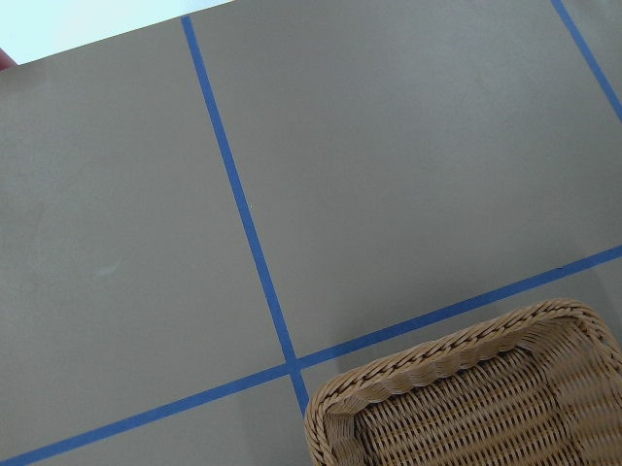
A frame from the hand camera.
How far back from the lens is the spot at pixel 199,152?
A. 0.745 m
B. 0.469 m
B
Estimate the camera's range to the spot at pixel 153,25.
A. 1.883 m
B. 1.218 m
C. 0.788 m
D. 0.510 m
D
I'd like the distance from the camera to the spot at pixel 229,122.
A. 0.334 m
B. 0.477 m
B
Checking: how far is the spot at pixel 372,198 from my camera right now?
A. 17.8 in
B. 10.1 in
A
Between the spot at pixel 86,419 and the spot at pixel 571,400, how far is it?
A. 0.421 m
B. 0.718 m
A
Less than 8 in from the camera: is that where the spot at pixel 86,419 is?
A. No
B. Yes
A
